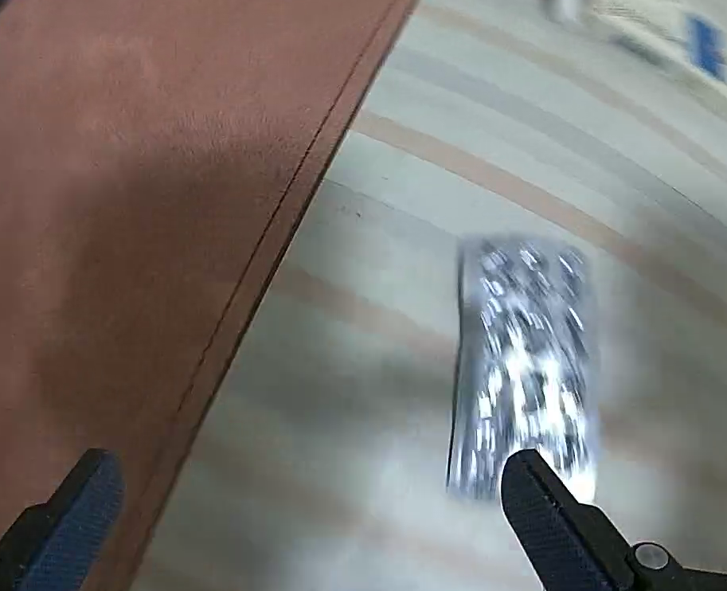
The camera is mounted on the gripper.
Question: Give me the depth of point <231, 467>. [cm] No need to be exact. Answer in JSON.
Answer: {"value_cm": 23}

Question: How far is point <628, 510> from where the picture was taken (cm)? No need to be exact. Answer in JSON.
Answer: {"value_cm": 24}

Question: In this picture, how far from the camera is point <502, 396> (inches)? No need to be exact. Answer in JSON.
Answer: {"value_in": 10}

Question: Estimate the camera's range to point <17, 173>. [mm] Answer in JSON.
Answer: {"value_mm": 247}

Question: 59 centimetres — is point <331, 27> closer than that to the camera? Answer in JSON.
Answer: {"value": true}

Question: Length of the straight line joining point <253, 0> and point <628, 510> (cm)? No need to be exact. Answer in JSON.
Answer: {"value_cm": 39}

